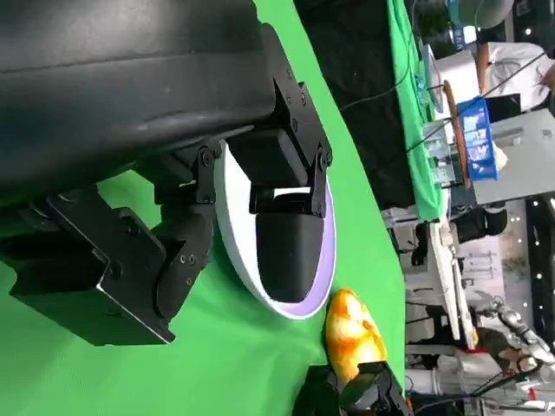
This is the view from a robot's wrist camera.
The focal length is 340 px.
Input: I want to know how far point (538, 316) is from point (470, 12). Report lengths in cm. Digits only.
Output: 420
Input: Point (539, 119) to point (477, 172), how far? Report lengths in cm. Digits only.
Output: 74
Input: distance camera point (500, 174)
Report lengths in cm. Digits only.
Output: 133
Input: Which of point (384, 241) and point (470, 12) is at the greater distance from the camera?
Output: point (470, 12)
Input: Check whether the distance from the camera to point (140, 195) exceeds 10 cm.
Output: yes
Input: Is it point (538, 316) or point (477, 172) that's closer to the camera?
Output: point (477, 172)
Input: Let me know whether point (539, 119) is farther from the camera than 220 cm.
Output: no
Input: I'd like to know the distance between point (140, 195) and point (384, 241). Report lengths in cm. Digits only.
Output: 57
